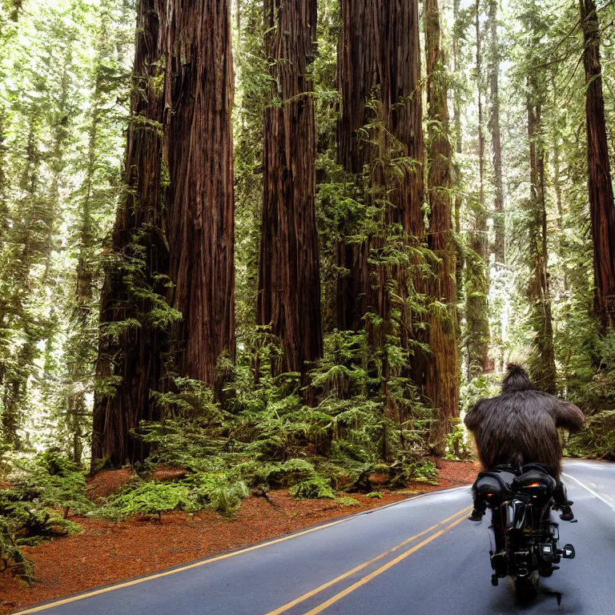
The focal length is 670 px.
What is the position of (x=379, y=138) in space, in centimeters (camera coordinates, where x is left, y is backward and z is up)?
(-174, -1605, 406)

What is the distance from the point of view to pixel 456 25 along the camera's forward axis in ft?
96.2

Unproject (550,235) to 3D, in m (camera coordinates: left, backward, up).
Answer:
(-12.42, -34.19, 3.66)

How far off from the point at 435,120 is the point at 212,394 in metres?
11.0

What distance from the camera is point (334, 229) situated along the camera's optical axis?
670 inches

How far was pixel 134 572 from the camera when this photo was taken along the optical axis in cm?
705

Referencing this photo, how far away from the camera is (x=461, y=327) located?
102 feet

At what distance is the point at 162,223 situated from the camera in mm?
13305

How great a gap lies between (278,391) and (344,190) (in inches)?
221

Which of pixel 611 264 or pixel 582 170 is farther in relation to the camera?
pixel 582 170

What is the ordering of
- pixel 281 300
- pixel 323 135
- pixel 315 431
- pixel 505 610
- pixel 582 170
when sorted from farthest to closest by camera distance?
pixel 582 170, pixel 323 135, pixel 281 300, pixel 315 431, pixel 505 610

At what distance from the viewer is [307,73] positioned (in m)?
17.7

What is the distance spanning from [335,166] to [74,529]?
11.9m

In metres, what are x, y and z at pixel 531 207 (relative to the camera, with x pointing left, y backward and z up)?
(-9.66, -28.86, 4.34)

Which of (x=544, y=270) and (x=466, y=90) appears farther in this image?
(x=544, y=270)

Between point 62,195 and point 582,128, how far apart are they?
23.7 m

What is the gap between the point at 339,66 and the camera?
1847 centimetres

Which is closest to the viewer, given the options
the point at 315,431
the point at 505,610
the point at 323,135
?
the point at 505,610

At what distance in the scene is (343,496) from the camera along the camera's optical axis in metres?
12.1

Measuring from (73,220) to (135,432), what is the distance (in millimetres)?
14628

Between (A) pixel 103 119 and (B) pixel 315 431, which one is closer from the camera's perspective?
(B) pixel 315 431

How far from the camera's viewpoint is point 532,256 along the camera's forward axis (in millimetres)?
28719

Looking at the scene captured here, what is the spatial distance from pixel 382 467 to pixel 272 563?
6.46 m
